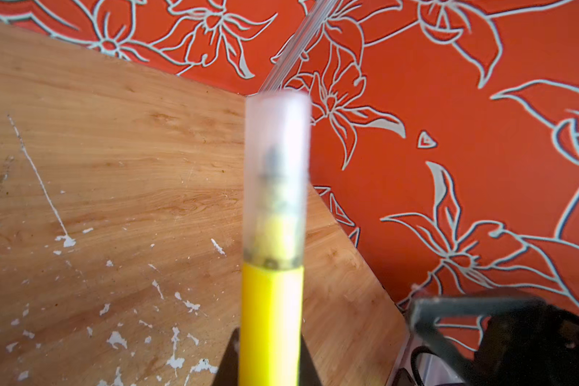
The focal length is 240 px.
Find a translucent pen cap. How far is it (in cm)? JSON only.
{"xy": [277, 112], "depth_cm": 5.2}
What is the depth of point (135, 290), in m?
0.261
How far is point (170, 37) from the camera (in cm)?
54.1
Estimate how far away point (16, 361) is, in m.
0.185
